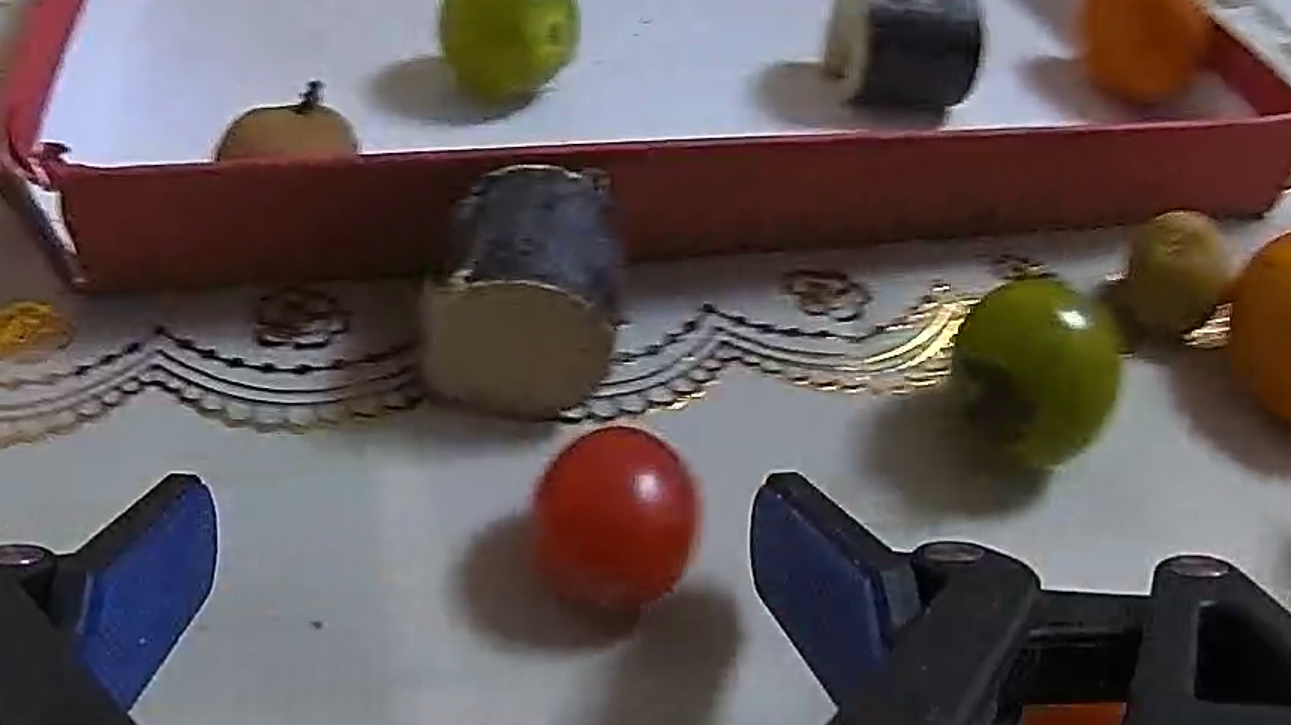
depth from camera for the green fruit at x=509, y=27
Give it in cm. 26.2 cm
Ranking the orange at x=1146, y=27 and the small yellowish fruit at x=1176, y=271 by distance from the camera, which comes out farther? the orange
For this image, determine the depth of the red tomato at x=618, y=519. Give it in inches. 6.1 in
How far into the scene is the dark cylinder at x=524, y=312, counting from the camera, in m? 0.180 m
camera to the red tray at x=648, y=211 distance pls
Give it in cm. 21.7 cm
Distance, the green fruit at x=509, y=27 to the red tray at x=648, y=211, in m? 0.068 m
